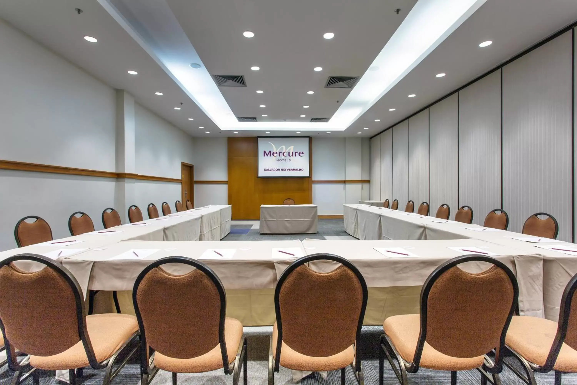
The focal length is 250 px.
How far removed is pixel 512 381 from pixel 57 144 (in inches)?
232

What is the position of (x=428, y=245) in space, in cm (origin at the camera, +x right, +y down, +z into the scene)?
(115, 43, 203)

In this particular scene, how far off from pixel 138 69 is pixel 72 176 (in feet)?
6.99

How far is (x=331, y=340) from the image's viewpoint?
1.09 meters

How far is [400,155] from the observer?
767cm

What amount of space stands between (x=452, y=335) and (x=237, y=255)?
1.26 metres

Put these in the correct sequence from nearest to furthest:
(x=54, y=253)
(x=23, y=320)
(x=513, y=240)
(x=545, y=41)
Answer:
(x=23, y=320) < (x=54, y=253) < (x=513, y=240) < (x=545, y=41)

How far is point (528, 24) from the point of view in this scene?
3.05 metres

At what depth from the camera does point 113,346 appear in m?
1.25

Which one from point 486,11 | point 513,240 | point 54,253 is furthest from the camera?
point 486,11

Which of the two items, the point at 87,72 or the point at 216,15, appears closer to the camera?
the point at 216,15

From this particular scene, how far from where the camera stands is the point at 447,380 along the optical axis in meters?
1.60

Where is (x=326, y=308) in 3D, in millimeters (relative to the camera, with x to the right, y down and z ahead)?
(159, 490, 1045)

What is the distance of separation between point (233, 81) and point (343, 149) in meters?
6.27

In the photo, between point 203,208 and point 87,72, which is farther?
point 203,208

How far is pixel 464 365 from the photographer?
1125 millimetres

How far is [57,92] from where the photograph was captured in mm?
3848

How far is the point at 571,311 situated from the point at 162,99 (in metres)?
6.69

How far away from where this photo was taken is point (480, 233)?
261 cm

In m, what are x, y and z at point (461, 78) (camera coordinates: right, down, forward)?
(3.21, -2.11, 4.58)

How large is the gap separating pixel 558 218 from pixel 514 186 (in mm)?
780

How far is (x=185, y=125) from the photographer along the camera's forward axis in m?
8.05

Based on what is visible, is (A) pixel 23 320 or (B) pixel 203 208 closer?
(A) pixel 23 320
